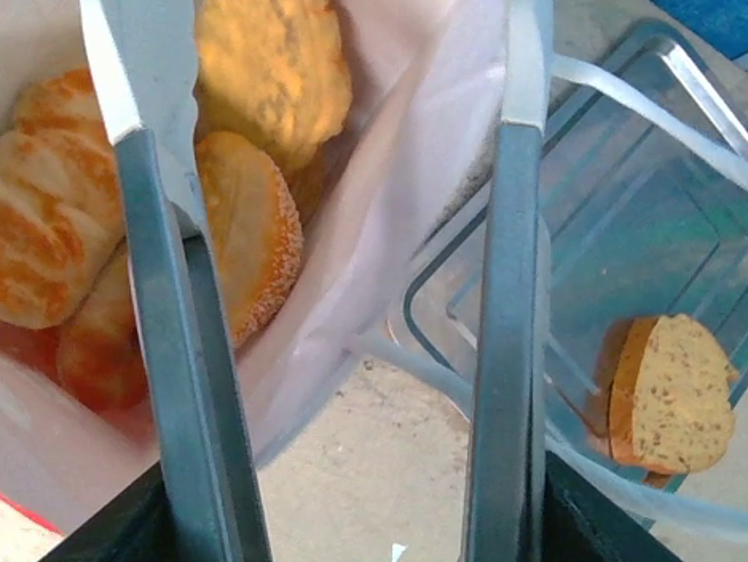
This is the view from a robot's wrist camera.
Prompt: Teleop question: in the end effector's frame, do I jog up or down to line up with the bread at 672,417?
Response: down

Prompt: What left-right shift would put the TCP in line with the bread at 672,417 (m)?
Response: right 0.223 m

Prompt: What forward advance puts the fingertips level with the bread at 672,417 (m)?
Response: 0.272 m

